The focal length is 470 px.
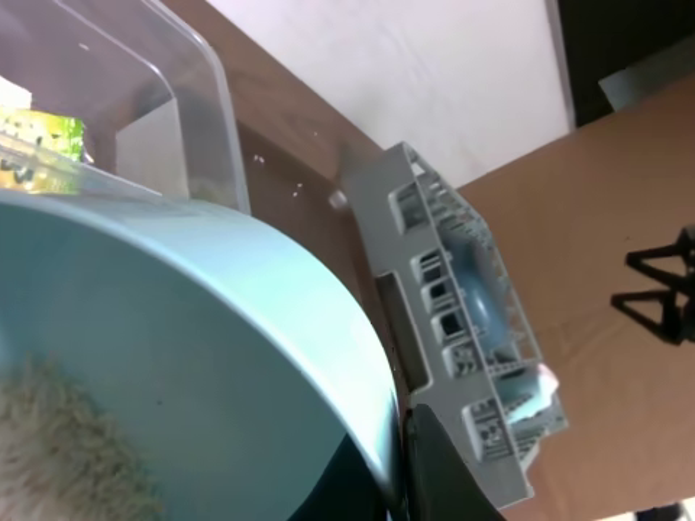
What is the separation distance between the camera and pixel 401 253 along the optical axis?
595mm

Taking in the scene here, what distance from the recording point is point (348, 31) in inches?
24.52

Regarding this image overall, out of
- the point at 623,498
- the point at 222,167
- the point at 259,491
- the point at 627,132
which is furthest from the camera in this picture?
the point at 627,132

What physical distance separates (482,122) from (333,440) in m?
0.913

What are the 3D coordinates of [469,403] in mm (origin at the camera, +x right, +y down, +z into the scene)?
(139, 162, 522)

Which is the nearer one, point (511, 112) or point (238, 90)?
point (238, 90)

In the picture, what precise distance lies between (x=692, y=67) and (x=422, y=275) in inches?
34.91

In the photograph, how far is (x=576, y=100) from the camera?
95.5cm

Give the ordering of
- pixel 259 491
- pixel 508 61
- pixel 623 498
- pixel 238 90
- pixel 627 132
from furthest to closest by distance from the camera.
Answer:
1. pixel 627 132
2. pixel 623 498
3. pixel 508 61
4. pixel 238 90
5. pixel 259 491

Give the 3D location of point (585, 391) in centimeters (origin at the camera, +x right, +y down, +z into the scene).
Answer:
(52.5, 28.9, 98.3)

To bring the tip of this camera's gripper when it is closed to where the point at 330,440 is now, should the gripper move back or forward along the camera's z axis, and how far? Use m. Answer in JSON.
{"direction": "forward", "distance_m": 0.024}

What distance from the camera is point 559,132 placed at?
1.067m

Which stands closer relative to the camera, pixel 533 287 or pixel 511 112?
pixel 511 112

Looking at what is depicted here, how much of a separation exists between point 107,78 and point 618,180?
41.14 inches

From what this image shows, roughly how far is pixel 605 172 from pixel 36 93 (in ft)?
3.514

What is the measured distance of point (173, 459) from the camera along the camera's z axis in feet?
0.441

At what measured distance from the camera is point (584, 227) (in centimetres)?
103.0

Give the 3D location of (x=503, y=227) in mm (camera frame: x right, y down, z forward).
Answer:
(385, -80, 1127)

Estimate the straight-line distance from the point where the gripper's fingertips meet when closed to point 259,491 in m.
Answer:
0.058

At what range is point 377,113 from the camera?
31.73 inches

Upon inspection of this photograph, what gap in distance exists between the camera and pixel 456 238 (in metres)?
0.710

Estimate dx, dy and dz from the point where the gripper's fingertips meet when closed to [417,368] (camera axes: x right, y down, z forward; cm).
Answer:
(7.5, 9.5, 46.2)

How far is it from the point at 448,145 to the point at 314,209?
53.1 centimetres

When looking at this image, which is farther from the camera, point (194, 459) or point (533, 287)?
point (533, 287)

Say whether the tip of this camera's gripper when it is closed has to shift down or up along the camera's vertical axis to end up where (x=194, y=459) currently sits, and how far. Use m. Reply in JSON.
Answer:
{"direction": "down", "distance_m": 0.021}

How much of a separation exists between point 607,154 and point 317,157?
761 mm

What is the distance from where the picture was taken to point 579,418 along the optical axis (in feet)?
3.218
